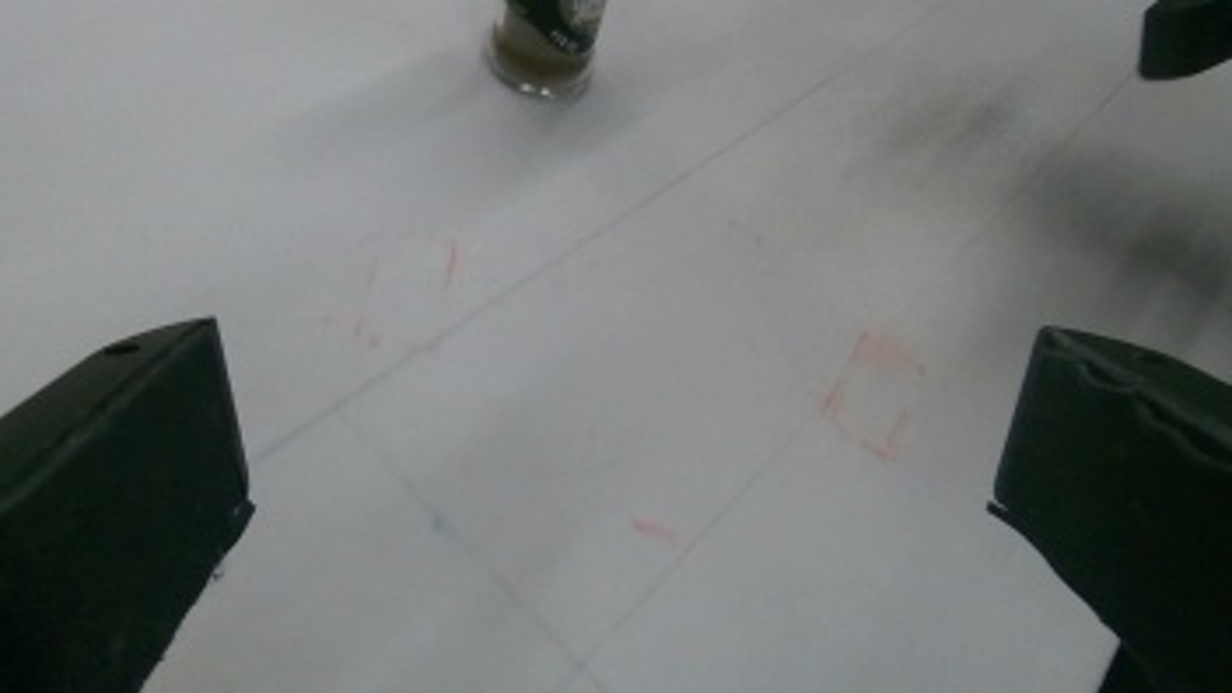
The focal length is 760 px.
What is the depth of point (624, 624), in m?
0.191
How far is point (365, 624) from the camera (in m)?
0.177
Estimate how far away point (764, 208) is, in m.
0.279
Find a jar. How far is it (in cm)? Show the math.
Pixel: (544, 43)
Endpoints: (491, 49), (593, 49)
Size in pixels = 593 - 491 = 102 px
Physical size ≈ 3.6 cm
Distance from the camera = focal length * physical size / size in pixels = 760 * 3.6 / 102 = 26.8 cm
